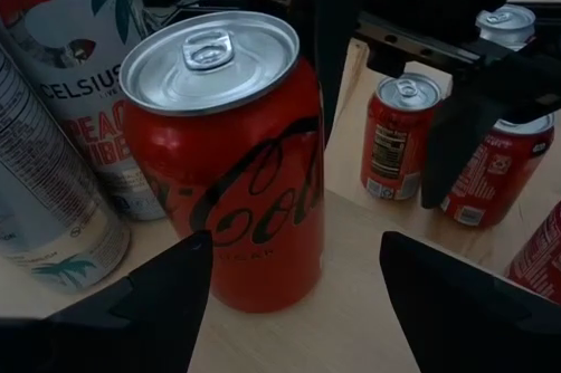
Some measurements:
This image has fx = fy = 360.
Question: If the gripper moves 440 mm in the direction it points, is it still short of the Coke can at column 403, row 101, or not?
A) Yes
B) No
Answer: B

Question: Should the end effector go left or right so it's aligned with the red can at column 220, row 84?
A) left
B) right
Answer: A

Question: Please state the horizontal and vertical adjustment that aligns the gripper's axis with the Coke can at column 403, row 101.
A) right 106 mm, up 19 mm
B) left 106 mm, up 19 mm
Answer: A

